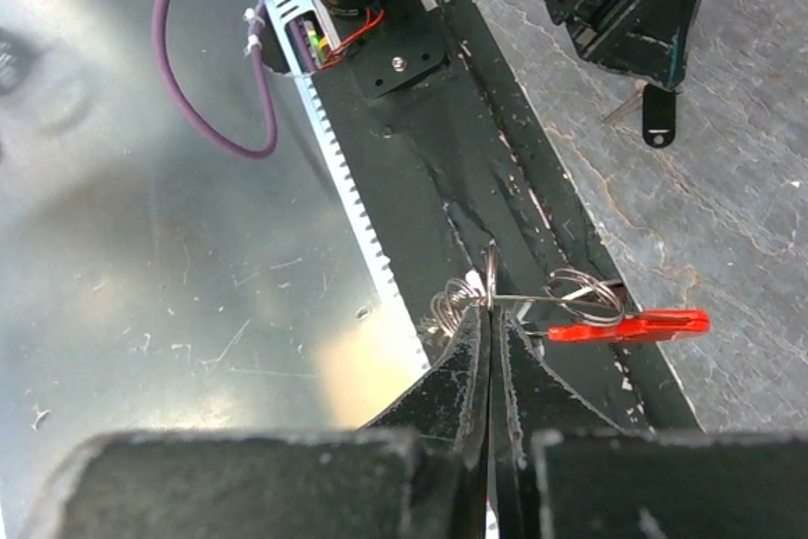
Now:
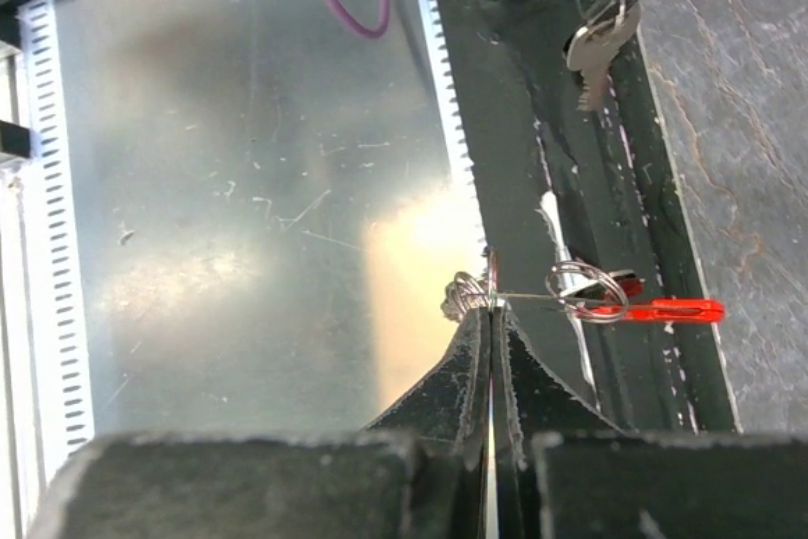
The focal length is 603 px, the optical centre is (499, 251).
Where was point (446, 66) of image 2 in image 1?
[345, 169]
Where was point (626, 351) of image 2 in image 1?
hidden
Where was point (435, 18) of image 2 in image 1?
[326, 127]
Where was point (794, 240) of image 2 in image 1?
[729, 263]
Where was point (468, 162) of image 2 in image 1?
[384, 259]
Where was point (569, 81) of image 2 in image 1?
[469, 158]
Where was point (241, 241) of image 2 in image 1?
[165, 395]
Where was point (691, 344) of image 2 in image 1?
[656, 396]
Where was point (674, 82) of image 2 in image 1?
[572, 135]
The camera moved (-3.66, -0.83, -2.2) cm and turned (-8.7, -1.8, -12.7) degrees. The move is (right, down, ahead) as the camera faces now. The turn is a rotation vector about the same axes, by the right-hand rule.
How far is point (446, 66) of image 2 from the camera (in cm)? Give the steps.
Same point in image 1: (345, 169)
Lens distortion: small
With the camera's turn undone = (345, 169) rotated by (8.7, 1.8, 12.7) degrees = (392, 43)
Shift in x = 392 - 446 = -54 px
Pixels from centre = 392 - 499 = -107 px
Depth = (focal length × move right - pixels from centre × move ahead) / shift = (603 × (-3.66) - (-107) × (-2.2)) / (-54) = (-2206.98 - 235.4) / (-54) = -2442.38 / (-54) = 45.2 cm
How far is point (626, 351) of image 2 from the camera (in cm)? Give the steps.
Same point in image 1: hidden, so can't triangulate
Depth by eye ≈ 40.7 cm
